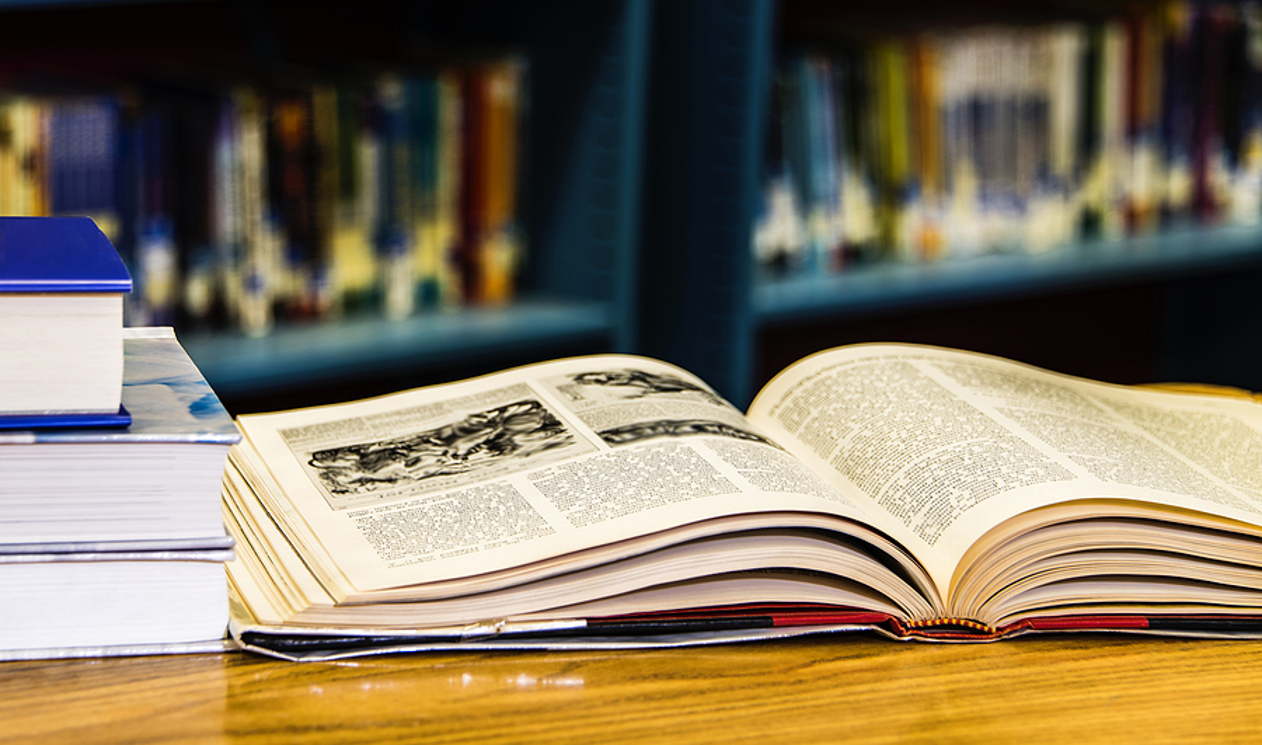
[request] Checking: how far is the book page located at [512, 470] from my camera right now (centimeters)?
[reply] Approx. 65.1 centimeters
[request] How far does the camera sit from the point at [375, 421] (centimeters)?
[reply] Approx. 69.8 centimeters
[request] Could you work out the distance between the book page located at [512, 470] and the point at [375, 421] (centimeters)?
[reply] Approx. 7.5 centimeters
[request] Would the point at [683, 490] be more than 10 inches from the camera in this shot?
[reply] Yes
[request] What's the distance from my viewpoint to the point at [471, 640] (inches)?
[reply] Approx. 23.6 inches
